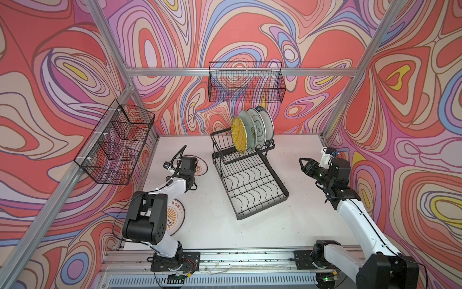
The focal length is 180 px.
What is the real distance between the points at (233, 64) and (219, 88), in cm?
15.7
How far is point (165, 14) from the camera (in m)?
0.75
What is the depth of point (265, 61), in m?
0.90
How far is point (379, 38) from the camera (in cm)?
78.0
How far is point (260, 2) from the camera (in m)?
0.74
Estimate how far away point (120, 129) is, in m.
0.78
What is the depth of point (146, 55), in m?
0.86
